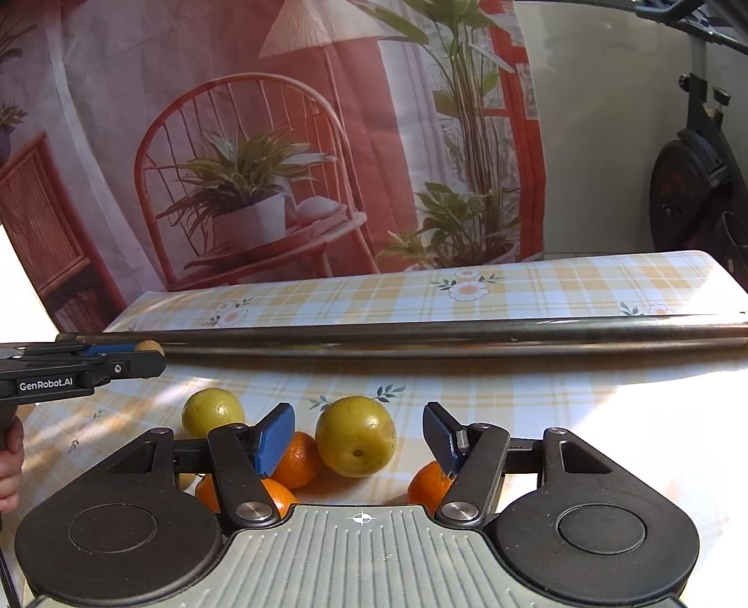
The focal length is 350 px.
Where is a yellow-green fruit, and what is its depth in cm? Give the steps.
Location: (356, 436)
Endpoints: (319, 455), (391, 419)
Span in the image = √((391 − 319)² + (455 − 419)²) = 80 px
True span ≈ 4.4 cm
Distance from the camera = focal length × true span / span in the image = 350 × 4.4 / 80 = 19.3 cm
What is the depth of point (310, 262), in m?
0.688
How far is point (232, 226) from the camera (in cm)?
61.1
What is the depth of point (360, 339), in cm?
26.3
